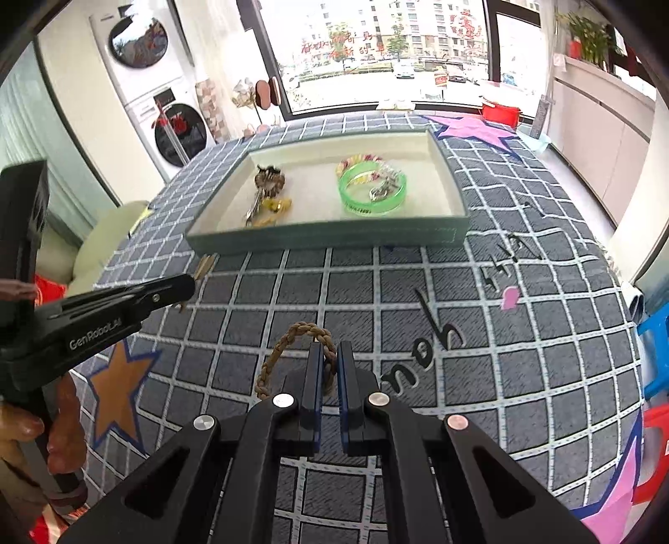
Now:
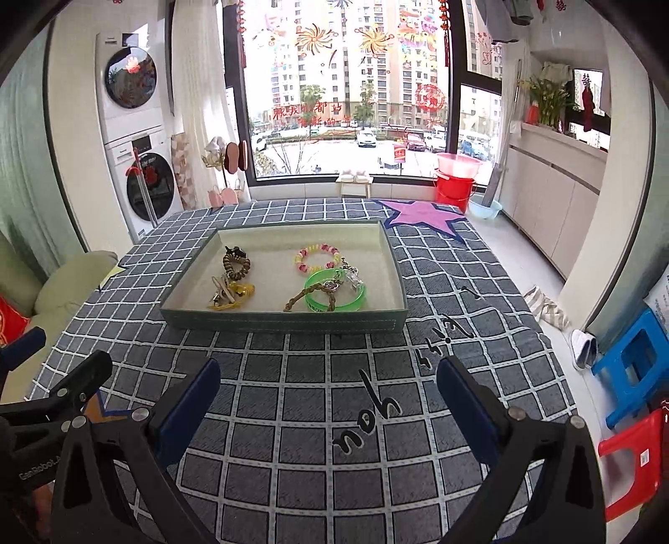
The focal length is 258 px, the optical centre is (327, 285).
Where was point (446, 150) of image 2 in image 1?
[489, 78]
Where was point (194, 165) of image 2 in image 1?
[224, 108]
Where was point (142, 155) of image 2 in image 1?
[167, 107]
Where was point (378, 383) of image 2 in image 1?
[437, 305]
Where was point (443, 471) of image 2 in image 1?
[508, 423]
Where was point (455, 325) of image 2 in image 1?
[521, 243]
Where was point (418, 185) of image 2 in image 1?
[463, 112]
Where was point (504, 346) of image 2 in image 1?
[574, 274]
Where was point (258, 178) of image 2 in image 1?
[294, 112]
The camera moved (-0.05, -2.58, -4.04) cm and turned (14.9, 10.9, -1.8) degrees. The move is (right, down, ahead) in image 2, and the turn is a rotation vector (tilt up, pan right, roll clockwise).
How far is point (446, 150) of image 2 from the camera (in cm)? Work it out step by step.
In image 1: (489, 78)
Lens distortion: too large to triangulate
Estimated depth ≈ 178.5 cm
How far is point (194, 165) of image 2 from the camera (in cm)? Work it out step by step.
In image 1: (224, 108)
Lens distortion: too large to triangulate
Estimated depth ≈ 172.1 cm
